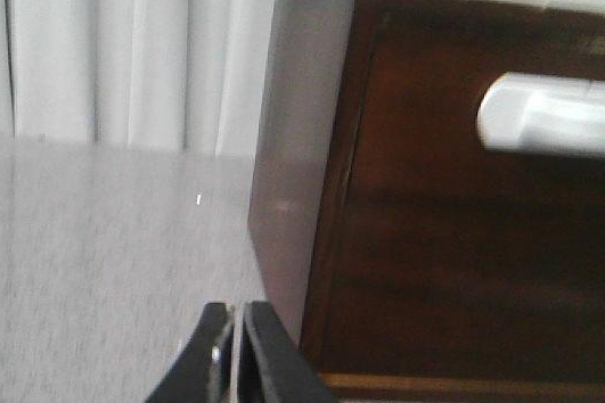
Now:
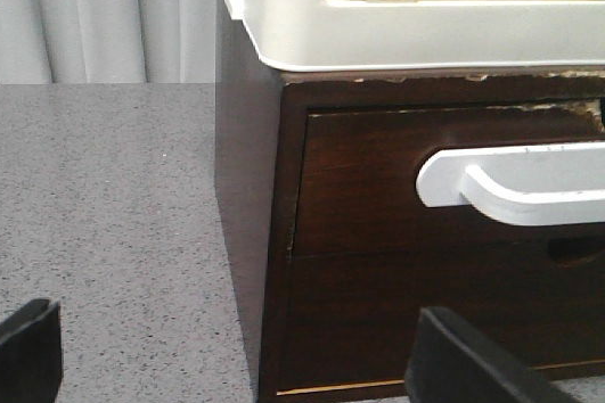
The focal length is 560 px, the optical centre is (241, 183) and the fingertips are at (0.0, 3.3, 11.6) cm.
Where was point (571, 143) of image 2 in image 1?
out of view
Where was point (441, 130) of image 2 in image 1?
[504, 56]
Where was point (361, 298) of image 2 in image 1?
[415, 259]
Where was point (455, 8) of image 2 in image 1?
out of view
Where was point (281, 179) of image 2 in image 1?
[347, 89]
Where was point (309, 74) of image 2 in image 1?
out of view
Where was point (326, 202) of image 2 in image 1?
[387, 128]
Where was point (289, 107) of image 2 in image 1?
[362, 10]
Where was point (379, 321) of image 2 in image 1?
[433, 293]
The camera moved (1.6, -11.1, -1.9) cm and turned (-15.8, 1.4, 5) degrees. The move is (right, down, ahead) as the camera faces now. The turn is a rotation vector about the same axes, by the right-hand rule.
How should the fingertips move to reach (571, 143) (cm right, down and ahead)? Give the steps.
In image 1: out of view, so can't triangulate
Depth by eye: about 26.4 cm
Right of the camera: about 15.4 cm
Down from the camera: about -1.8 cm
Offset = (right, down, depth) - fingertips = (15.4, -1.8, 26.4) - (0.0, 3.3, 11.6) = (15.4, -5.1, 14.8) cm
Would the fingertips close on that exact spot? no
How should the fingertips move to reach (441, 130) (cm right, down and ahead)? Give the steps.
In image 1: (504, 56)
Lens distortion: small
Corrected for the turn = (504, 56) rotated by (15.8, -1.4, -5) degrees = (496, -145)
Parallax in y = -145 - 130 = -275 px
Pixels from centre = -145 - 183 = -328 px
Depth = (focal length * move down - pixels from centre * move ahead) / parallax = (560 * (-11.1) - (-328) * (-1.9)) / (-275) = (-6216 - 623.2) / (-275) = -6839.2 / (-275) = 24.9 cm
Right of the camera = (x - centre x) * depth / focal length = (441 - 241) * 24.9 / 560 = 8.9 cm
Down from the camera = (y - centre y) * depth / focal length = (130 - 183) * 24.9 / 560 = -2.4 cm
Offset = (right, down, depth) - fingertips = (8.9, -2.4, 24.9) - (0.0, 3.3, 11.6) = (8.9, -5.7, 13.3) cm
Would the fingertips close on that exact spot? no
